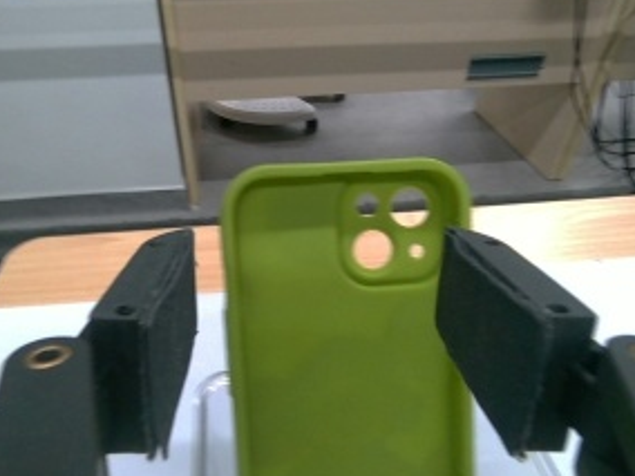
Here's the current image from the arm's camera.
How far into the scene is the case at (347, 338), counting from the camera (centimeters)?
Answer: 15.7 centimeters
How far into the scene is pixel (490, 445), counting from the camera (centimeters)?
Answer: 22.6 centimeters
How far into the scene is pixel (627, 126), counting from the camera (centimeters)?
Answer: 162.2 centimeters
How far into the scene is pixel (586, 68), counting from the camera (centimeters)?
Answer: 144.8 centimeters
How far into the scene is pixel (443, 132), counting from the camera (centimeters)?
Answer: 189.7 centimeters
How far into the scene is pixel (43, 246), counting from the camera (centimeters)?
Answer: 34.7 centimeters
